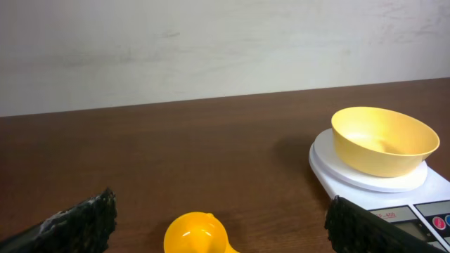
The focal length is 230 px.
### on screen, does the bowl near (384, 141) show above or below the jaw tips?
Above.

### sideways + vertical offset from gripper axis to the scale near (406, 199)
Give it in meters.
Right 0.218m and down 0.125m.

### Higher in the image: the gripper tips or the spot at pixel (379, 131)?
The spot at pixel (379, 131).

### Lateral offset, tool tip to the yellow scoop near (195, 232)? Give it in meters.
Left 0.032m.

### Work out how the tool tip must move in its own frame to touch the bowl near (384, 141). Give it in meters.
Right 0.239m, down 0.096m and forward 0.224m.

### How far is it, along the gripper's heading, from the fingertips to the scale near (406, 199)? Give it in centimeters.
13.5cm.

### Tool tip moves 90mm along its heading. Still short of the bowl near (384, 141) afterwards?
Yes.

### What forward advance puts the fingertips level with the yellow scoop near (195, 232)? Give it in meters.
0.103m.

